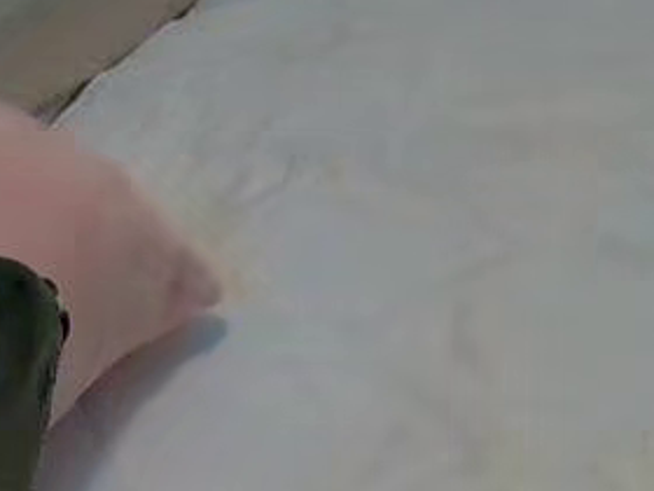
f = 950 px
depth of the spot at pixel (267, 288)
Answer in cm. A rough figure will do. 45
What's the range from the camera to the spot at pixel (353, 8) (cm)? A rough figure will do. 83
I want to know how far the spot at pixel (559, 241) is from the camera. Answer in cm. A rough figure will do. 47
